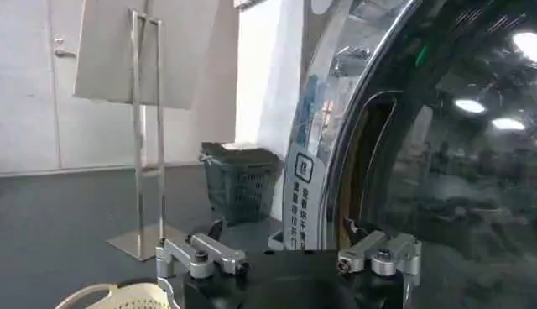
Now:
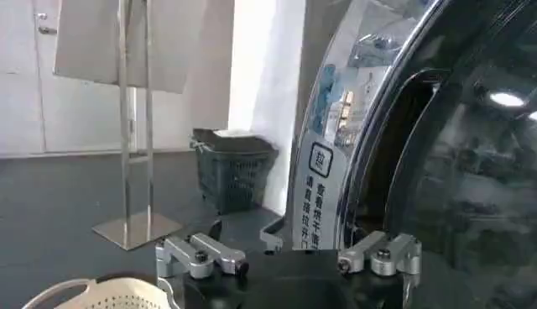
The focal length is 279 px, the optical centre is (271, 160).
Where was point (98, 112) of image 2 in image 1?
[111, 129]
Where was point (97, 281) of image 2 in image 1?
[119, 286]
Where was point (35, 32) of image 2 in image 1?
[52, 56]
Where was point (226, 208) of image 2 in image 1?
[235, 219]
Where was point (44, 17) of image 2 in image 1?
[60, 41]
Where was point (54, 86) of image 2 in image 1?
[70, 106]
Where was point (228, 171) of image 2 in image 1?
[236, 183]
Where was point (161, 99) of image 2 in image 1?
[172, 115]
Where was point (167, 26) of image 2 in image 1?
[176, 47]
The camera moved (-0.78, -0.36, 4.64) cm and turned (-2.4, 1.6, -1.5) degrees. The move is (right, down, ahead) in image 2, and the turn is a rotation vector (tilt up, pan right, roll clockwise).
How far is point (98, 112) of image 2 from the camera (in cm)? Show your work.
Match in image 1: (111, 129)
Lens distortion: small
With the camera's turn undone = (111, 129) rotated by (2.4, -1.6, 1.5) degrees = (101, 112)
Parallax in x = 101 - 98 = 3 px, too small to triangulate
Estimated depth ~ 281.9 cm
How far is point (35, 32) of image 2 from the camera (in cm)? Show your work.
Match in image 1: (52, 56)
Lens distortion: small
With the camera's turn undone = (52, 56) rotated by (2.4, -1.6, 1.5) degrees = (38, 34)
Parallax in x = 38 - 35 = 3 px, too small to triangulate
Estimated depth ~ 242.2 cm
